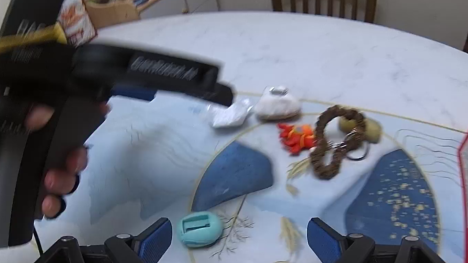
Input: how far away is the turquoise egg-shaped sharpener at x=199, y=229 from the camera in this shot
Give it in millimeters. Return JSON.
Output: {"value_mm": 207}
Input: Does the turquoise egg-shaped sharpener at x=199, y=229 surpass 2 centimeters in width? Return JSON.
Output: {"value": true}
